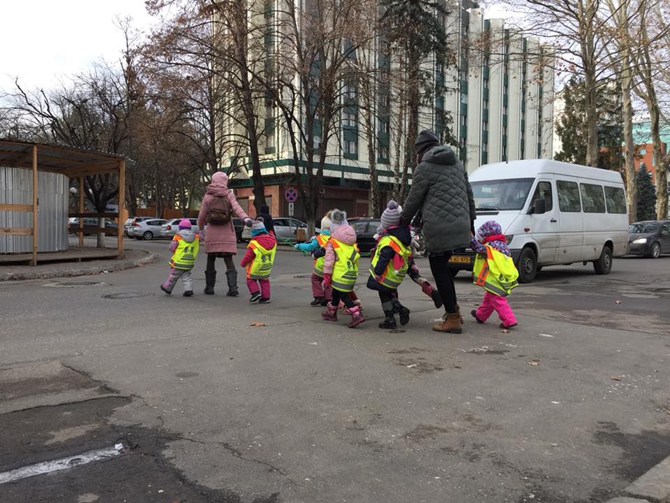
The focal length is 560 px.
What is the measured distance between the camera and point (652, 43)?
25734mm

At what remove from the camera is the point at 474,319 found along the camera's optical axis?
725 centimetres

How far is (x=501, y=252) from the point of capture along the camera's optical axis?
6828 mm

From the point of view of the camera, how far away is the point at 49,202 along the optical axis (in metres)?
15.2

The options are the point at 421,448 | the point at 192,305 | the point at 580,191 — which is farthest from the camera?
the point at 580,191

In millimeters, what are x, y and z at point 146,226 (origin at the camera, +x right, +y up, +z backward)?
(-13052, 1768, -38688)

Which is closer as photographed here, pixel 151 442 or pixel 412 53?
pixel 151 442

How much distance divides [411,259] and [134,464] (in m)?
4.28

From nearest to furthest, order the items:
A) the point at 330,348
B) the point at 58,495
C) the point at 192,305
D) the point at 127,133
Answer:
the point at 58,495 < the point at 330,348 < the point at 192,305 < the point at 127,133

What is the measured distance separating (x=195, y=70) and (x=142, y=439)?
2233 centimetres

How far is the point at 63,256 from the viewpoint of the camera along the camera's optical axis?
14305 mm

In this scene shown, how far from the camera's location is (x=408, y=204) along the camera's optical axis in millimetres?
6230

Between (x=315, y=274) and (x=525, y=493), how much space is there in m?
5.66

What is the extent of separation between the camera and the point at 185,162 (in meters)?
37.6

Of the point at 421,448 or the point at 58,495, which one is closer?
the point at 58,495

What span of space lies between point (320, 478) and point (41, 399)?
7.38 ft

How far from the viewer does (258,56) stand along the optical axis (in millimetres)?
24234

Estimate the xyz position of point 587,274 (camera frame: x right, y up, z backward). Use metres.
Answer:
(6.54, -0.59, -14.46)

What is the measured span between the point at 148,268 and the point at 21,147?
4.10 meters

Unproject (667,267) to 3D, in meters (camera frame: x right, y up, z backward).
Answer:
(10.12, -0.50, -16.97)

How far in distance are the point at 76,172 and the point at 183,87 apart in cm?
756

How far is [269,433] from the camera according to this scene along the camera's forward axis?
335cm

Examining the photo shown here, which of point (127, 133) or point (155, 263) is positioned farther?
point (127, 133)
